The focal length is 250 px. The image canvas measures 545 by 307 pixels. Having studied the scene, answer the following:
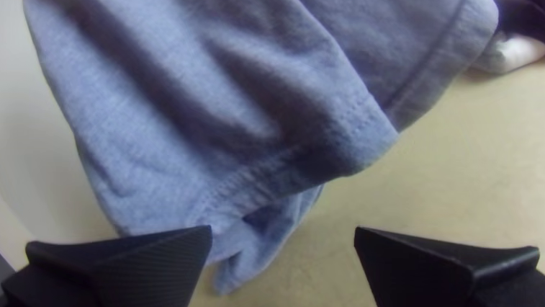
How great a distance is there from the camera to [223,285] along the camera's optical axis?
200 millimetres

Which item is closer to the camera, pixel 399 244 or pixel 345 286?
pixel 399 244

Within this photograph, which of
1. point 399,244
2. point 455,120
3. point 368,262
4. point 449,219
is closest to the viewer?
point 399,244

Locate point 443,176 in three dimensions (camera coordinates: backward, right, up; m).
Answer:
(-0.166, 0.138, -0.017)

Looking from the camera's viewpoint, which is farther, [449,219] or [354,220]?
[354,220]

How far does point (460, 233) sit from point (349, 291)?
8.5 centimetres

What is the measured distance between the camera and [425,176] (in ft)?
0.59

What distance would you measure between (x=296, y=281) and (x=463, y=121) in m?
0.22

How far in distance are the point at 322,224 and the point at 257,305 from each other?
91 millimetres

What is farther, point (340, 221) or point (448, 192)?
point (340, 221)

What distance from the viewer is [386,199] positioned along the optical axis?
189mm

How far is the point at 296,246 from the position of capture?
0.21 metres

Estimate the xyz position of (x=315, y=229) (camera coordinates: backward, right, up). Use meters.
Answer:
(-0.212, 0.038, -0.067)

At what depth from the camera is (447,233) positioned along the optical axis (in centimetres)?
12.8

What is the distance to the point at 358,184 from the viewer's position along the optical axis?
0.738 ft

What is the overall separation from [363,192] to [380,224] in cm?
4.4

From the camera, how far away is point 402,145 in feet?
0.75

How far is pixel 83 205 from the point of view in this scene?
61.6 cm

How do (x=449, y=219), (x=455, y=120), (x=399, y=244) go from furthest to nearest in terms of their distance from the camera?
1. (x=455, y=120)
2. (x=449, y=219)
3. (x=399, y=244)

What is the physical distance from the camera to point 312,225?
218 millimetres

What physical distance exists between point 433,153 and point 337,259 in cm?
12.8

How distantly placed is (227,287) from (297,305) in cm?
7.3

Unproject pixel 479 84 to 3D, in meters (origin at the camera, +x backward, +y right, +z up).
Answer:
(-0.217, 0.250, 0.090)
